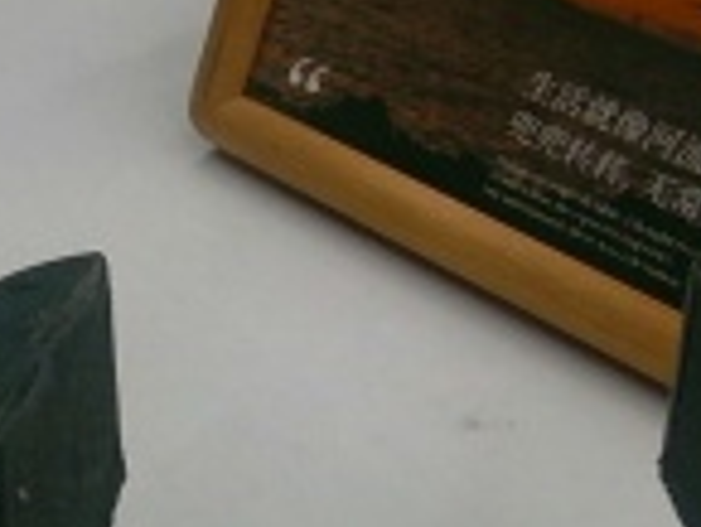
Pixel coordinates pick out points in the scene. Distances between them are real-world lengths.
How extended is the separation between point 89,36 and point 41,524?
0.907 feet

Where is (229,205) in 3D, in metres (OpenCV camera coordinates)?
(-0.031, -0.014, 0.273)

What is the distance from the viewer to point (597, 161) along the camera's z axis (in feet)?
0.749

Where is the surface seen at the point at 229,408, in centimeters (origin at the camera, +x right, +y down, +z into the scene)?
(-2.5, 3.1, 21.7)

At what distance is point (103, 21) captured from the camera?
346 mm

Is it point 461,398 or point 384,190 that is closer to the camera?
point 461,398

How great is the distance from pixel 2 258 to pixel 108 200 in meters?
0.033

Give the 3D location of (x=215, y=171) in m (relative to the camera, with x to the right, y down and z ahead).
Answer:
(-0.036, -0.024, 0.284)

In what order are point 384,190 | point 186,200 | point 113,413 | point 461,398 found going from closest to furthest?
1. point 113,413
2. point 461,398
3. point 384,190
4. point 186,200

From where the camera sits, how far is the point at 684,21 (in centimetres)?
21.9

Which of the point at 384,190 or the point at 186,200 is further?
the point at 186,200

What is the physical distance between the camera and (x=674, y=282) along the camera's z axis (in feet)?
0.725

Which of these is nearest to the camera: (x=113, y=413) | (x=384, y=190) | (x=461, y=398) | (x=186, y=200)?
(x=113, y=413)

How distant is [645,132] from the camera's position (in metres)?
0.223

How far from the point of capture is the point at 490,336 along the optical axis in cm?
24.1

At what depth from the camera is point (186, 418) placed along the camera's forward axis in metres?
0.214

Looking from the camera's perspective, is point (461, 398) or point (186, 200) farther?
point (186, 200)

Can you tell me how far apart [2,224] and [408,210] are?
0.100 m

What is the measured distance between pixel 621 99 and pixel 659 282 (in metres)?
0.039

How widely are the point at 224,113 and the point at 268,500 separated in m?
0.109

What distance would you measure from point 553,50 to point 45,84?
6.15 inches

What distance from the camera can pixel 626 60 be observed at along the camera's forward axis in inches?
8.86

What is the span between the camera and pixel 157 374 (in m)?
0.223
